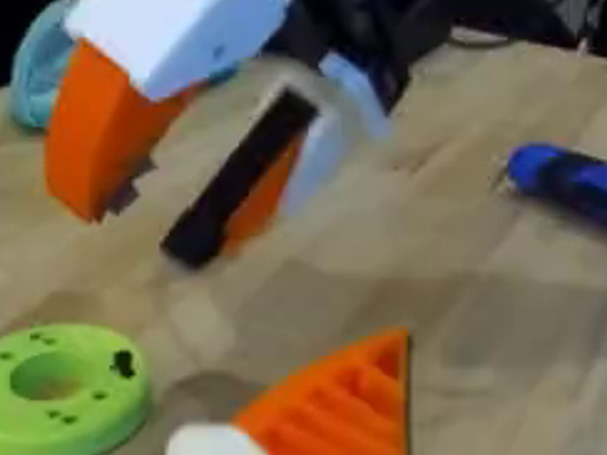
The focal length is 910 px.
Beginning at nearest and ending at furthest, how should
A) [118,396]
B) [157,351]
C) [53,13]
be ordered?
[118,396], [157,351], [53,13]

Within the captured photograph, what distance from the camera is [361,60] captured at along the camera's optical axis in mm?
329

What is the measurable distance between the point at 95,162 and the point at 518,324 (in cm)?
28.6

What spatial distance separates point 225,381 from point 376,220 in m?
0.200

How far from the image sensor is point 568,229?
61.4 cm

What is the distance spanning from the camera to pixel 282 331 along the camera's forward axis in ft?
1.652

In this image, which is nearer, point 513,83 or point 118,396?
point 118,396

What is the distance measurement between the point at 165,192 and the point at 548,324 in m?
0.282

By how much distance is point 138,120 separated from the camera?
0.315m

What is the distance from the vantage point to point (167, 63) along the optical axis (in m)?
0.297

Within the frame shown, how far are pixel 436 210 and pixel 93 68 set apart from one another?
1.199 ft

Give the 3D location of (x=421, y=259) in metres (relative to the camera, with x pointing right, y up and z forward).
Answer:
(0.076, -0.021, 0.575)

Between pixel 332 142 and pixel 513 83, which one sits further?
pixel 513 83

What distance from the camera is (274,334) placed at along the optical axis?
50.1cm

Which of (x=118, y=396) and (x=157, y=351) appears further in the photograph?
(x=157, y=351)

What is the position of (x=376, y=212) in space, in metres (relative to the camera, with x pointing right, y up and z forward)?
(0.051, 0.010, 0.628)

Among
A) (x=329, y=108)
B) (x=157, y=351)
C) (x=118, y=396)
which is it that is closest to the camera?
(x=329, y=108)

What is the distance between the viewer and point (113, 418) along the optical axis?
0.413 m

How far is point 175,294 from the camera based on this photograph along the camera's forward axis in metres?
0.535

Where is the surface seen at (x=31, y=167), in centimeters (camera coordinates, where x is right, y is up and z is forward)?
(-19.1, 4.1, 67.4)

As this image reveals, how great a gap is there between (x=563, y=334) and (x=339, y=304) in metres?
0.131

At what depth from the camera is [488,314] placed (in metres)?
0.522

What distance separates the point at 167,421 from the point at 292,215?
219 mm
